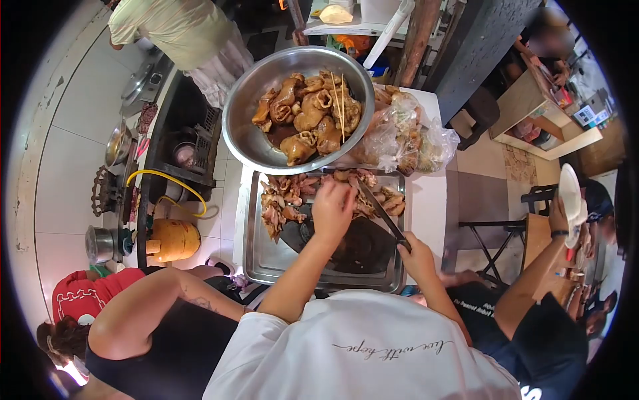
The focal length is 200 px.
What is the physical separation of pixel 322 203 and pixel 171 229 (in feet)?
3.92

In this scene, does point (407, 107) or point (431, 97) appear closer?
point (407, 107)

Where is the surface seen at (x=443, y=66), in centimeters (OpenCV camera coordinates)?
(42.5, -48.4, 47.2)

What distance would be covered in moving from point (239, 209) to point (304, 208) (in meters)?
0.20

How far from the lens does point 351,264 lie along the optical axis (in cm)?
50.1

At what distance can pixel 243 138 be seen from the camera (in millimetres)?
539

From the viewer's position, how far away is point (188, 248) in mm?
1227

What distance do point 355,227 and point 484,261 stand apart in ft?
3.99

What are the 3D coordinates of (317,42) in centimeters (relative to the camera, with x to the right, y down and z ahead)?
(-1.0, -121.4, 113.3)

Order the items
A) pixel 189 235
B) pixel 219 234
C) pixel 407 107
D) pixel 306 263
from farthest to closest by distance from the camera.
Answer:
pixel 219 234 > pixel 189 235 > pixel 407 107 > pixel 306 263

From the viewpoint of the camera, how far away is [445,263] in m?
1.15

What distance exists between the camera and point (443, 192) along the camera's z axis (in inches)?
19.41

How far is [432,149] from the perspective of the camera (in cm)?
45.3

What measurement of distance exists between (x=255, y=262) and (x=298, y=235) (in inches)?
6.08

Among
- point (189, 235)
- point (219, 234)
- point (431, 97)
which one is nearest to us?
point (431, 97)

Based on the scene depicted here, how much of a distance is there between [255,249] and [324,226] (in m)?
0.28

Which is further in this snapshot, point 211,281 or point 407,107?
point 211,281

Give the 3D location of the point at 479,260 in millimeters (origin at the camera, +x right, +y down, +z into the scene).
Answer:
(1120, 362, 1062)

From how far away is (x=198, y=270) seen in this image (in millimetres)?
1313

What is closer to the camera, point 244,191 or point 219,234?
point 244,191

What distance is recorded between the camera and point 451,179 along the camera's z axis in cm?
121.2

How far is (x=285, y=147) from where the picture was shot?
544 millimetres

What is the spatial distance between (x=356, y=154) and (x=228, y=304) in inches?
19.09
